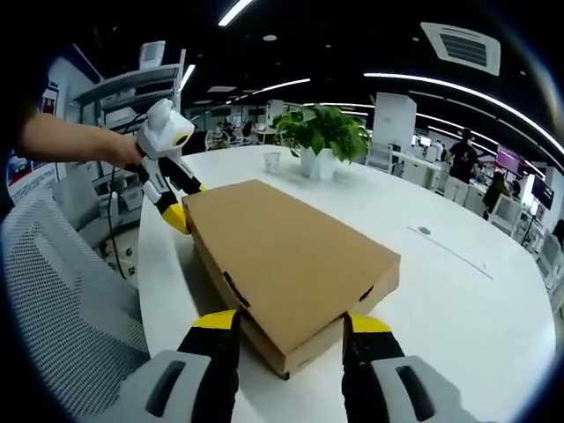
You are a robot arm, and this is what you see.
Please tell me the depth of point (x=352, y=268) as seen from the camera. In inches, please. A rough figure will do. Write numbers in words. five inches
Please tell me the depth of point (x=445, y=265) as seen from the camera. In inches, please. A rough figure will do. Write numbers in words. eleven inches
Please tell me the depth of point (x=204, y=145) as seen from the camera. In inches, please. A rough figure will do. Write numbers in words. one hundred three inches
